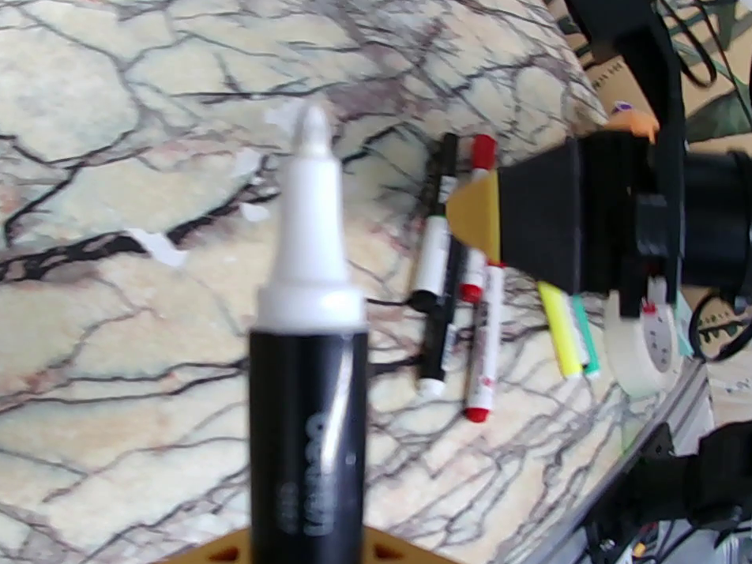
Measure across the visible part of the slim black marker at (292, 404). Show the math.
Actual size ≈ 1.3 cm
Endpoints: (249, 404), (366, 404)
Apparent size = 366 − 249 = 117 px
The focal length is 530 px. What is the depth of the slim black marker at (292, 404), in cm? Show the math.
Distance from the camera = focal length × actual size ÷ apparent size = 530 × 1.3 ÷ 117 = 5.9 cm
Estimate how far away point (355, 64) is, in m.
0.356
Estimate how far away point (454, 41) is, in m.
0.437
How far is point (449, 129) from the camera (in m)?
0.388
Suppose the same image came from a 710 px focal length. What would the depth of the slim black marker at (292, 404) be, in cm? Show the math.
Distance from the camera = focal length × actual size ÷ apparent size = 710 × 1.3 ÷ 117 = 7.9 cm
